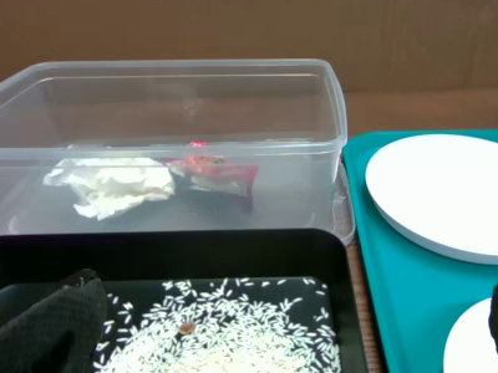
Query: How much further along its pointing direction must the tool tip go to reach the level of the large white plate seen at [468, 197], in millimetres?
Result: 255 mm.
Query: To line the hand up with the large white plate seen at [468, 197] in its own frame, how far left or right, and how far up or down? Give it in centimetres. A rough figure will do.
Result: 16 cm to the right, then 14 cm down.
